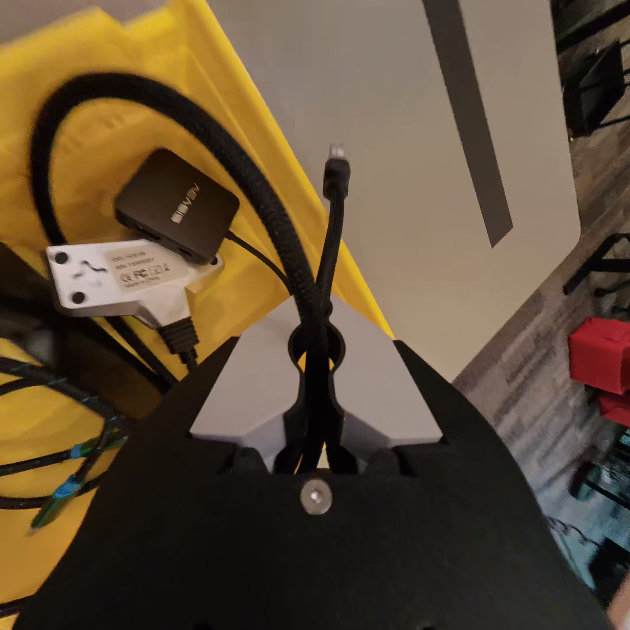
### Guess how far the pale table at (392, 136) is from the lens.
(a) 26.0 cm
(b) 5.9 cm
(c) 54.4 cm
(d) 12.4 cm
(a) 26.0 cm

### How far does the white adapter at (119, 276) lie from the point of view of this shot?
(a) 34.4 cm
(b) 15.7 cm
(b) 15.7 cm

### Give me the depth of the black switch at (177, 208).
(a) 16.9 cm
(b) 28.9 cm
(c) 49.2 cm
(a) 16.9 cm

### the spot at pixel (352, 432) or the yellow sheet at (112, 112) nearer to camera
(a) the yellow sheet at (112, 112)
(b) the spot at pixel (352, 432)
(b) the spot at pixel (352, 432)

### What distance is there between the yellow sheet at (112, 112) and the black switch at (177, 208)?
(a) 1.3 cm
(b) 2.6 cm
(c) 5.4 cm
(c) 5.4 cm

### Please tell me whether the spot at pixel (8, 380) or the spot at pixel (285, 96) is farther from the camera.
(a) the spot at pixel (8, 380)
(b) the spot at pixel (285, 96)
(b) the spot at pixel (285, 96)

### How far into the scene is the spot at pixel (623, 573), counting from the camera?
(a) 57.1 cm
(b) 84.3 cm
(b) 84.3 cm

